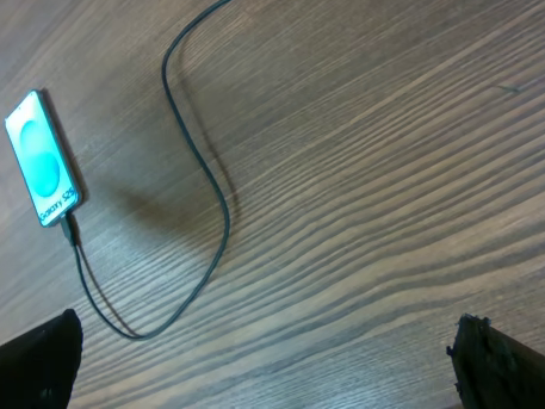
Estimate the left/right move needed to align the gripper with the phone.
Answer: left 23.9cm
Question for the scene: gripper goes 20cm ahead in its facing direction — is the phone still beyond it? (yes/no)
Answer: yes
